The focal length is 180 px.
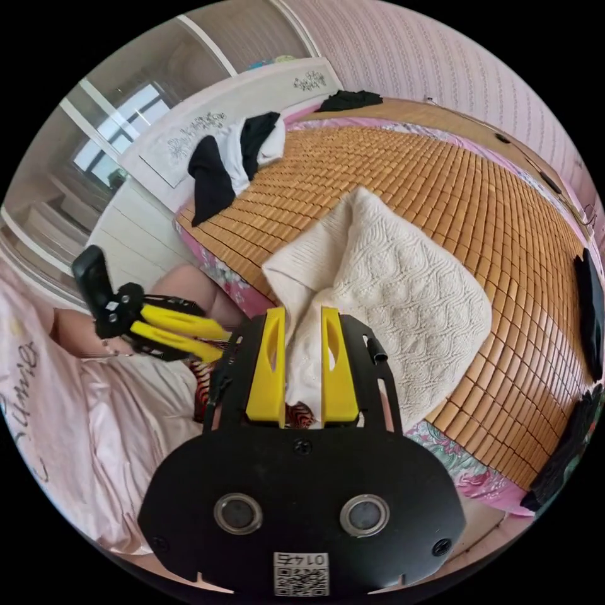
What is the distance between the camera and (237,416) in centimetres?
5.6

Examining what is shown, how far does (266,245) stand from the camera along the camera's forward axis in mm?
370

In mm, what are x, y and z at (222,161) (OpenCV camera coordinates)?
(-282, -510, 446)

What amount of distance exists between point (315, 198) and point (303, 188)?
0.076 meters

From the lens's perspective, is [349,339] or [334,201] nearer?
[349,339]

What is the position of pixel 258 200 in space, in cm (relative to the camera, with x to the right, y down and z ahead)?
(-13.6, -32.0, 45.9)

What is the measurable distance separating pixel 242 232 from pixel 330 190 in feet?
0.818

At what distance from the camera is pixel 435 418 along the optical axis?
0.559 feet

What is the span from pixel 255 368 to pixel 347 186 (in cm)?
45.2

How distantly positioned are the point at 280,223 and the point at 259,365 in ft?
1.255

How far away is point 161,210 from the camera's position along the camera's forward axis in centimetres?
82.7

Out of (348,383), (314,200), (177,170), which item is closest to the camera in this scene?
(348,383)

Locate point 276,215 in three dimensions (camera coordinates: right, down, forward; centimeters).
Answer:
(-6.8, -23.2, 40.1)

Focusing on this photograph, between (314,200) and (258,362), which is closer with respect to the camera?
(258,362)

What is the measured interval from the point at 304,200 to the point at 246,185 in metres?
0.294

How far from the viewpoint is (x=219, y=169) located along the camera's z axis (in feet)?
1.493

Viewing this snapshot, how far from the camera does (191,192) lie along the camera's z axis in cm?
81.1

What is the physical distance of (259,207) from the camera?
0.441 meters

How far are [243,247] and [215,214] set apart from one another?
0.282 meters

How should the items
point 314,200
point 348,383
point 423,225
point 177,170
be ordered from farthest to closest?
point 177,170 → point 314,200 → point 423,225 → point 348,383

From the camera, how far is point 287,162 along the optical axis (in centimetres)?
51.1

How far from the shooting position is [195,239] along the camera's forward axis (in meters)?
0.525

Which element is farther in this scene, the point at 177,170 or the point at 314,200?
the point at 177,170
